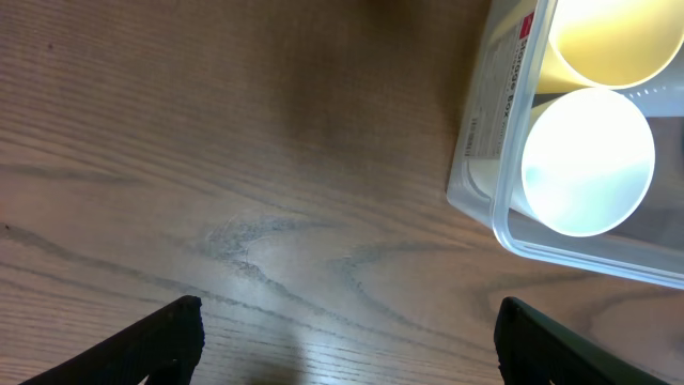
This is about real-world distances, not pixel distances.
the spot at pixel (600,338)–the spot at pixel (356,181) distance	0.255 m
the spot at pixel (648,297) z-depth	0.299 m
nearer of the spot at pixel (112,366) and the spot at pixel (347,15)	the spot at pixel (112,366)
